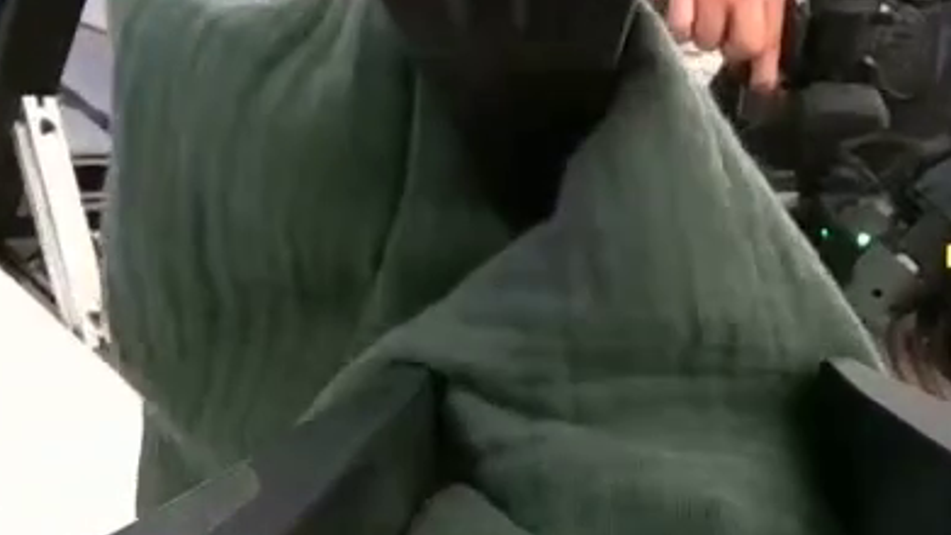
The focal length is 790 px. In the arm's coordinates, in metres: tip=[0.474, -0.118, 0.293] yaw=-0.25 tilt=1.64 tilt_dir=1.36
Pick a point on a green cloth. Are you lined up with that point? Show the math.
Green cloth: at (572, 429)
Where the gripper would land if it went straight down: (626, 401)
Gap right in the image: about -0.009 m
Gap up in the image: about -0.018 m
Image right, in the arm's axes = (cos(yaw), sin(yaw)) = (cos(-0.25), sin(-0.25)) = (0.969, -0.247)
Image up, in the arm's axes = (-sin(yaw), cos(yaw)) = (0.247, 0.969)
Move = gap right * image right + gap up * image up = -0.009 * (0.969, -0.247) + (-0.018) * (0.247, 0.969) = (-0.013, -0.015) m
Target = tip + move = (0.474, -0.118) + (-0.013, -0.015) = (0.461, -0.133) m
Length of the move = sqrt((-0.013)^2 + (-0.015)^2) = 0.01985 m
Lined up (within 0.02 m)? 0.01985 < 0.02, so yes
